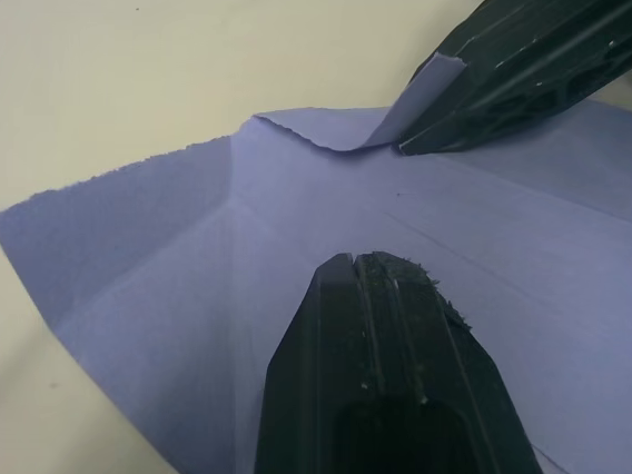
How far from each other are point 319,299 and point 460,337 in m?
0.022

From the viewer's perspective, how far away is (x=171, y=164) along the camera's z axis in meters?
0.106

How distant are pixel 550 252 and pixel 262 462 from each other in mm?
77

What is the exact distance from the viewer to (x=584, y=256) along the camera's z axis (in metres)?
0.096

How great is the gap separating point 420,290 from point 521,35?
6.0 cm

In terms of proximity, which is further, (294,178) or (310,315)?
(294,178)

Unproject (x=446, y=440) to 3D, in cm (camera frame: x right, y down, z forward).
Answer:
(1.6, 2.5, 5.3)

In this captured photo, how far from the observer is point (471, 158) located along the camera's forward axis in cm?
11.2

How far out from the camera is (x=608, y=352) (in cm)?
8.3

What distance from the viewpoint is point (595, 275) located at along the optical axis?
9.3cm

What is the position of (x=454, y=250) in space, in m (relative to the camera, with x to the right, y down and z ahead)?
(0.033, 0.003, 0.102)

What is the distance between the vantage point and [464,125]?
10.2cm

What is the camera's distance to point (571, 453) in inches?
2.93

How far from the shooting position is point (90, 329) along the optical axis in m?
0.085

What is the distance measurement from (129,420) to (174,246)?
0.037 meters

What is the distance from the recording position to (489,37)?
0.303 feet

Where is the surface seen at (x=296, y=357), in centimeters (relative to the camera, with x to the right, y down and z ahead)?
(-0.3, 1.7, 6.4)

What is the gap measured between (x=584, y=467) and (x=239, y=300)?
7.0 cm

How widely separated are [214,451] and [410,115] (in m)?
0.084

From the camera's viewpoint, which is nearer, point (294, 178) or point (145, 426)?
point (145, 426)

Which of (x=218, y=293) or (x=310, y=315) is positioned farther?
(x=218, y=293)
